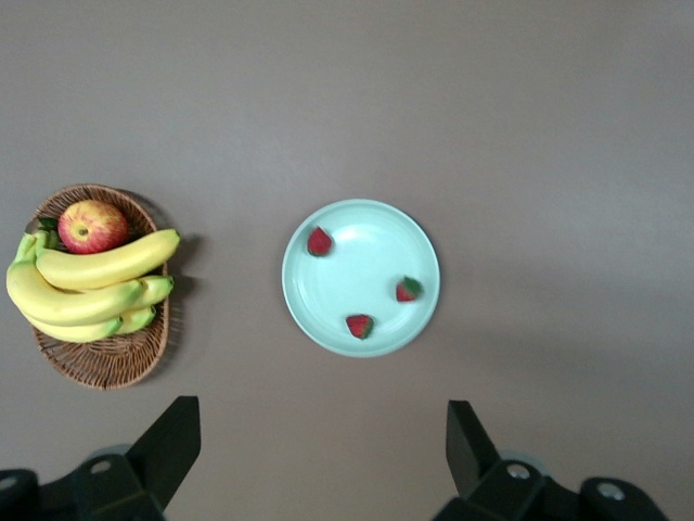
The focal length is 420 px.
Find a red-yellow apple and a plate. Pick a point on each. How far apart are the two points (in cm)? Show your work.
Red-yellow apple: pixel (92, 225), depth: about 51.1 cm
Plate: pixel (331, 288), depth: about 55.2 cm
Offset across the image: about 30.1 cm
Depth offset = 55.2 - 51.1 = 4.1 cm
Distance = sqrt(offset across the image^2 + depth offset^2) = sqrt(30.1^2 + 4.1^2) = 30.4 cm
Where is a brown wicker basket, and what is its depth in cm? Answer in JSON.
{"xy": [103, 353], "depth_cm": 59.7}
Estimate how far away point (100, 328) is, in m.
0.52
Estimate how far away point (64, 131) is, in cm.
57.3
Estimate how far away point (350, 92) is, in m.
0.53
